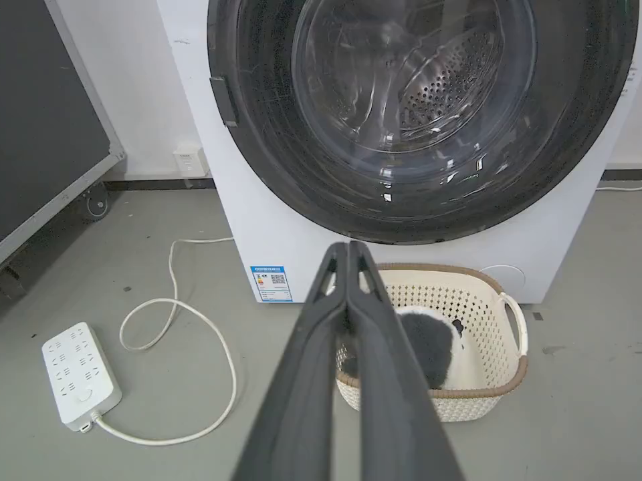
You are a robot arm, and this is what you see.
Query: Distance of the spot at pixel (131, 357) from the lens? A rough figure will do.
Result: Roughly 725 mm
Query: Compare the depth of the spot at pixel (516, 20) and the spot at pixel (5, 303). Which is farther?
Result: The spot at pixel (5, 303)
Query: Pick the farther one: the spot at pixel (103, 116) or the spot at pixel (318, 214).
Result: The spot at pixel (103, 116)
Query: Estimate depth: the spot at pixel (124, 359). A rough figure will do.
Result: Roughly 723 mm
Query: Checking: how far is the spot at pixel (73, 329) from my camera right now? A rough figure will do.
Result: Roughly 771 mm
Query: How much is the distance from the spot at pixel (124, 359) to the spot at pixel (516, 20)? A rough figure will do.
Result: Roughly 900 mm
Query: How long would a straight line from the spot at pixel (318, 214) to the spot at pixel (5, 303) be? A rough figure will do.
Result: Roughly 939 mm
